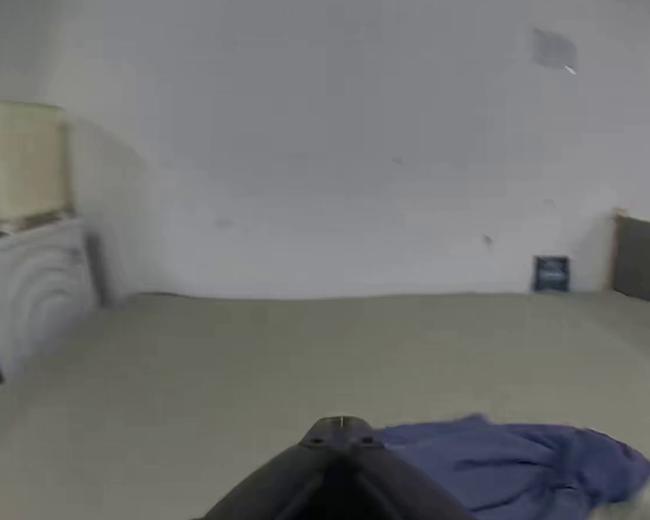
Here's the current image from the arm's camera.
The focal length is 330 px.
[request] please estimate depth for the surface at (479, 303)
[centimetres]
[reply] 100.3 cm.
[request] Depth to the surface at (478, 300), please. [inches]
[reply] 41.0 in.
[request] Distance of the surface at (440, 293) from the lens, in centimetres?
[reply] 118.6 cm.
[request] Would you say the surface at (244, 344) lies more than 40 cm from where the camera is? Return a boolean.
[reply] True
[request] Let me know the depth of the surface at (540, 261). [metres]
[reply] 1.127 m.
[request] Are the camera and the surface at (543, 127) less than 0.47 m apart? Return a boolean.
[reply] False
